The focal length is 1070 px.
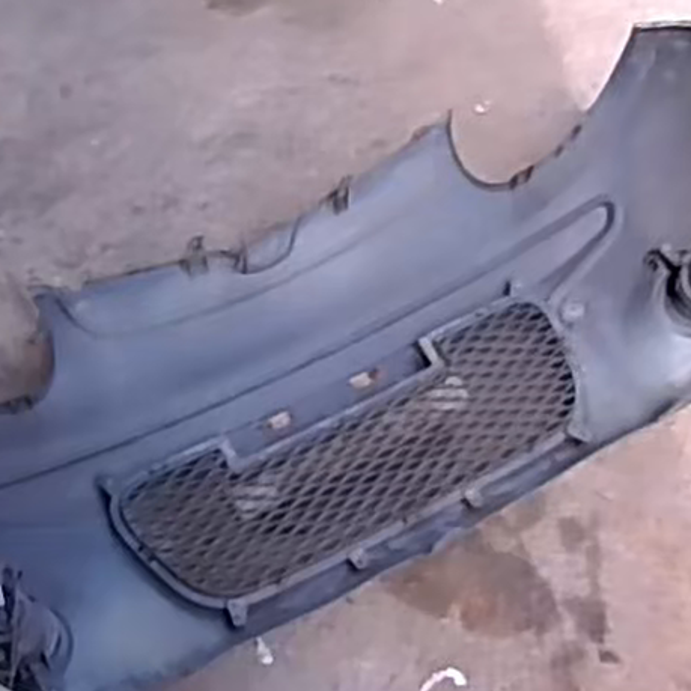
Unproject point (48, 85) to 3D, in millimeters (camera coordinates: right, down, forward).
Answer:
(-674, -589, 2397)

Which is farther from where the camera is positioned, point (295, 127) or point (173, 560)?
point (295, 127)

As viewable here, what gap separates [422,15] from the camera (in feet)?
8.33

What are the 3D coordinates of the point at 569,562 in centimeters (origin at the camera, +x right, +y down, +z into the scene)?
(35.2, 34.6, 173.2)

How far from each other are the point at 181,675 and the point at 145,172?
1127mm

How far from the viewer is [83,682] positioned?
143.9cm

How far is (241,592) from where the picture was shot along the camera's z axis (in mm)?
1604

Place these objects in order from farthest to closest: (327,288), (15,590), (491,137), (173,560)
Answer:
(491,137)
(327,288)
(173,560)
(15,590)

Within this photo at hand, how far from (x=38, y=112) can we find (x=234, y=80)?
43.8 cm

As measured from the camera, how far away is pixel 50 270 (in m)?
2.04

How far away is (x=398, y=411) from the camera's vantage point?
184.1 centimetres

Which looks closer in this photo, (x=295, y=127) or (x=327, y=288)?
(x=327, y=288)

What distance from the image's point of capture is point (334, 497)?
67.66 inches

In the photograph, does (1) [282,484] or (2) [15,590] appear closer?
(2) [15,590]

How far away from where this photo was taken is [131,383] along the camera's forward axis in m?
1.72

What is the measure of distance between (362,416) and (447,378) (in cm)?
16.9

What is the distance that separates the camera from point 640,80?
1.94 m

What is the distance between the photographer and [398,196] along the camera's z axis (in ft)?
6.30

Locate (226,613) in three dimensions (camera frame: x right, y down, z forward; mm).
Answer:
(-180, 405, 1581)

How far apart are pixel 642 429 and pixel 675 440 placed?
0.209ft

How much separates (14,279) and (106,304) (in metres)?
0.41

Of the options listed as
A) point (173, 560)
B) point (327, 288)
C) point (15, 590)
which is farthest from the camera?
point (327, 288)

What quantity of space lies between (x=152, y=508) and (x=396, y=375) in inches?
19.75
